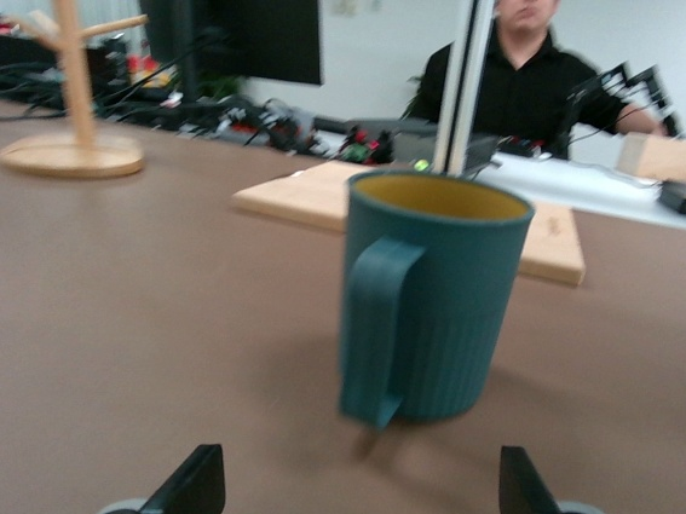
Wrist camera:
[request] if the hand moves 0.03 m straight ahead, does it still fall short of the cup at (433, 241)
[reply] No
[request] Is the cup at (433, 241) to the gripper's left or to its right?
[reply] Right
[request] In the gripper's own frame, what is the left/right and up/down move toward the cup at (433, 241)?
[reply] Right: 0.026 m; up: 0.081 m
